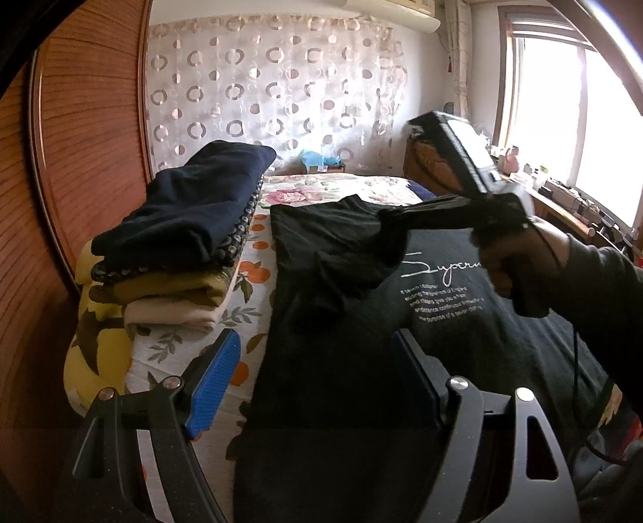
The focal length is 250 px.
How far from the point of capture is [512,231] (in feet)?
0.519

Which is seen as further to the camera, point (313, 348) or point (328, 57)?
point (328, 57)

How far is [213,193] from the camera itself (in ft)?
0.770

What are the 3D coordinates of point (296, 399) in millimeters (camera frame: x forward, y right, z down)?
(139, -16, 86)

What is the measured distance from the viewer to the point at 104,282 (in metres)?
0.180

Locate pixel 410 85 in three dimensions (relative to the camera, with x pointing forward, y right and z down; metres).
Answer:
(1.757, 0.823, -1.607)

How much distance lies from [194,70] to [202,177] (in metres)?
1.874

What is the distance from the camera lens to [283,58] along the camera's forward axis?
4.726 feet

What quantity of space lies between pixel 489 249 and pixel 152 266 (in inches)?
11.18

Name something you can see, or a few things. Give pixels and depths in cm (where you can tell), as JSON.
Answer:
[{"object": "wooden cabinet", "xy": [569, 218]}, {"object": "black T-shirt", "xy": [350, 334], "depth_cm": 18.9}, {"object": "floral bedsheet", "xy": [321, 188], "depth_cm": 125.8}, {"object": "wooden wardrobe", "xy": [78, 161]}]

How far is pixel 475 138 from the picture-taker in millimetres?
188

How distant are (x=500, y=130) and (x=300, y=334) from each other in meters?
2.207

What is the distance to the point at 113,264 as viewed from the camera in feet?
0.579

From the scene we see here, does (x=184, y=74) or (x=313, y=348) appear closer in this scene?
(x=313, y=348)

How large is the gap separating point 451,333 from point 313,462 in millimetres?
158

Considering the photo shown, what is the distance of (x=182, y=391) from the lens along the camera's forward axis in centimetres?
6.5

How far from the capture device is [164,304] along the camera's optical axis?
0.177m

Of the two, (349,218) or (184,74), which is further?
(184,74)
